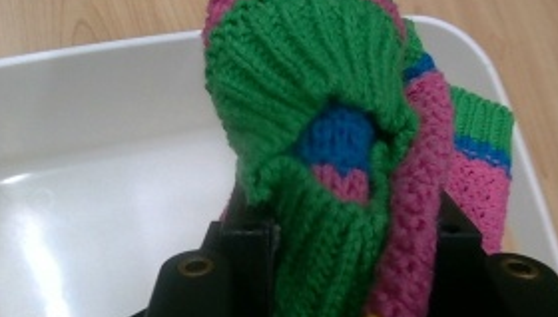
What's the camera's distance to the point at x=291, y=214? Roughly 0.080 m.
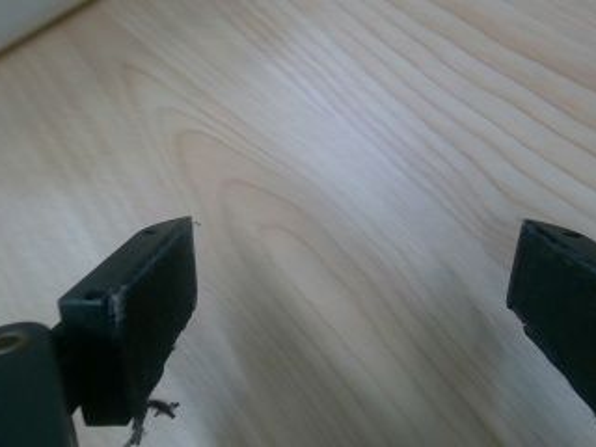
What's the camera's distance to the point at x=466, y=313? Roughly 0.112 m.
